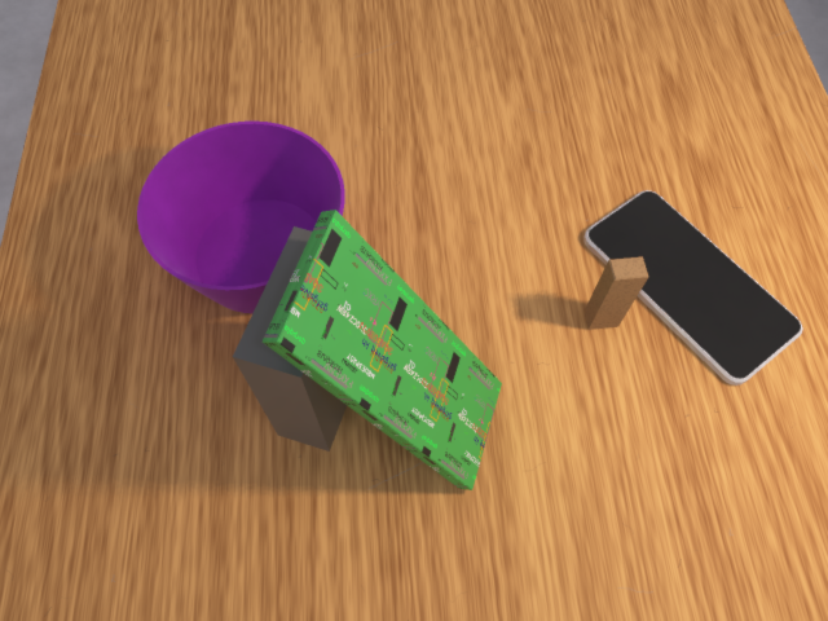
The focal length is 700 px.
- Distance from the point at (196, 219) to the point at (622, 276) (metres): 0.296
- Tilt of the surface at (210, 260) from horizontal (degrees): 0
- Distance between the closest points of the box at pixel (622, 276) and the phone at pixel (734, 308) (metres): 0.020
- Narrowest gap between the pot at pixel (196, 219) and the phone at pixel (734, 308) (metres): 0.178
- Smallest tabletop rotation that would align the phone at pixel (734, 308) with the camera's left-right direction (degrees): 53
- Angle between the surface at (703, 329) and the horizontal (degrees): 0
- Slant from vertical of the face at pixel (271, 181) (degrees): 16
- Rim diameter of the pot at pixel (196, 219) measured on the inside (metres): 0.127
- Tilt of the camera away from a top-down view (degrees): 27
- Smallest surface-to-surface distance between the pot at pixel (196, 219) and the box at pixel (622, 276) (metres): 0.167
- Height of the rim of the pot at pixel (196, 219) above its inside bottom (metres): 0.063
